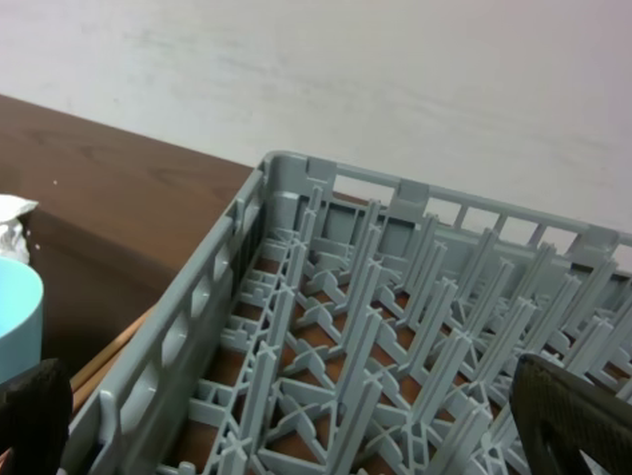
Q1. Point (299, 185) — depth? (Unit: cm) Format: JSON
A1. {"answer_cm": 45.0}

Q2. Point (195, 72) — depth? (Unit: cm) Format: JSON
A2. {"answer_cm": 60.7}

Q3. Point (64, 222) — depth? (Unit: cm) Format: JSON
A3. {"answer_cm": 41.4}

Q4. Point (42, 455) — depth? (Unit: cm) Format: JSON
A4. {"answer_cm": 7.9}

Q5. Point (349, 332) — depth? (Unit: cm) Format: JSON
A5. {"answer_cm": 33.9}

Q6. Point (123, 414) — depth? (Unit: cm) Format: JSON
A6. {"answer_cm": 18.6}

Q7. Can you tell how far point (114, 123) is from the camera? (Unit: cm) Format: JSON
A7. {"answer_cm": 67.5}

